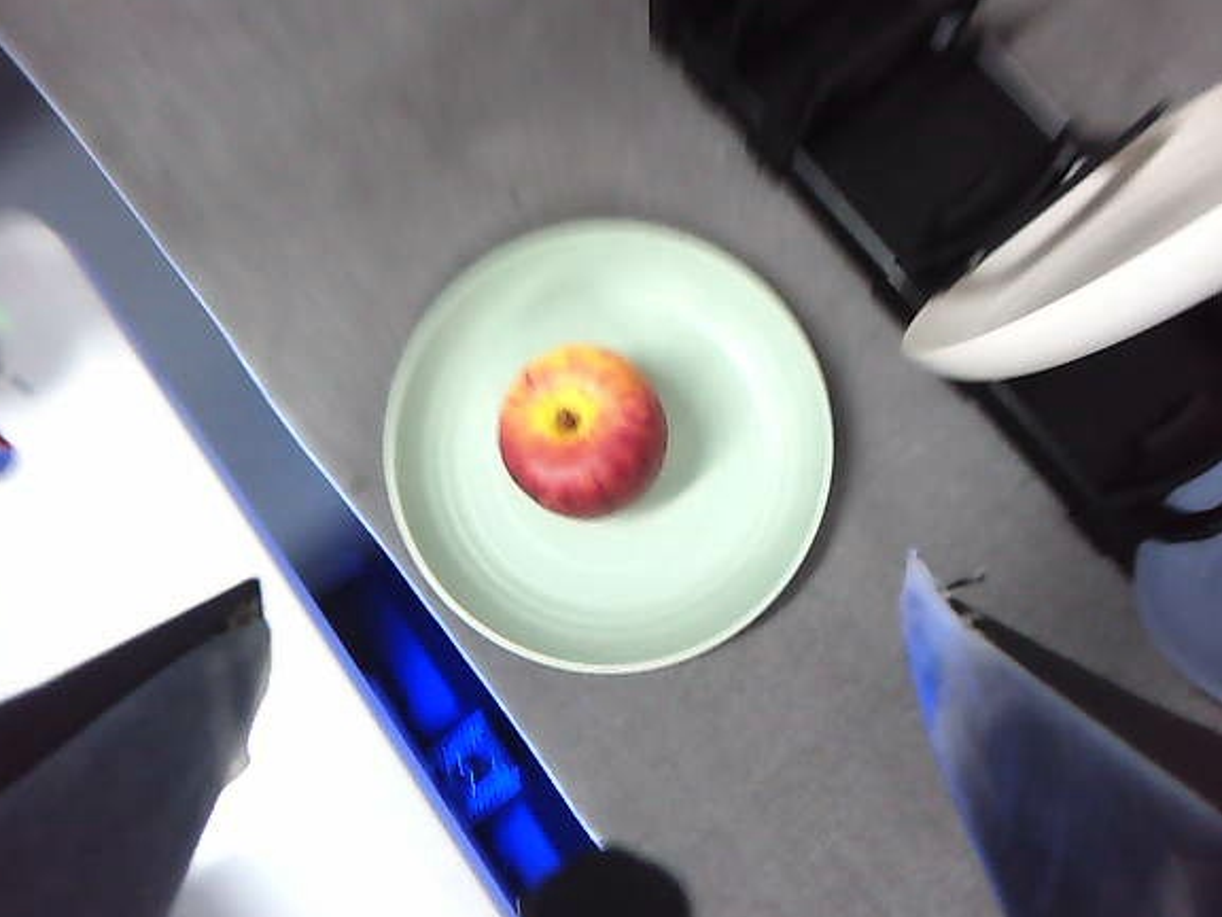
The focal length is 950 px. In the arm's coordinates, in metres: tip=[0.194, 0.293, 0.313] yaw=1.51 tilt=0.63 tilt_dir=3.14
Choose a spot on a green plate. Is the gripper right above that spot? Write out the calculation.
Green plate: pixel (635, 589)
Going straight down, the gripper lands at: (614, 651)
Error right in the image ≈ 0.008 m
Error up in the image ≈ 0.028 m
Image right, in the arm's axes = (cos(yaw), sin(yaw)) = (cos(1.51), sin(1.51)) = (0.061, 0.998)
Image up, in the arm's axes = (-sin(yaw), cos(yaw)) = (-0.998, 0.061)
Move = error right × image right + error up × image up = 0.008 × (0.061, 0.998) + 0.028 × (-0.998, 0.061) = (-0.027, 0.010) m
Target = tip + move = (0.194, 0.293) + (-0.027, 0.010) = (0.167, 0.303) m
Length of the move = √((-0.027)² + 0.010²) = 0.029 m
Lined up (within 0.02 m)? 0.029 ≥ 0.02, so no
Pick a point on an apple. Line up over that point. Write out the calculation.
Apple: pixel (584, 423)
Going straight down, the gripper lands at: (614, 651)
Error right in the image ≈ -0.012 m
Error up in the image ≈ 0.088 m
Image right, in the arm's axes = (cos(yaw), sin(yaw)) = (cos(1.51), sin(1.51)) = (0.061, 0.998)
Image up, in the arm's axes = (-sin(yaw), cos(yaw)) = (-0.998, 0.061)
Move = error right × image right + error up × image up = -0.012 × (0.061, 0.998) + 0.088 × (-0.998, 0.061) = (-0.089, -0.007) m
Target = tip + move = (0.194, 0.293) + (-0.089, -0.007) = (0.105, 0.286) m
Length of the move = √((-0.089)² + (-0.007)²) = 0.089 m
Lined up before the move (within 0.02 m)? 0.089 ≥ 0.02, so no
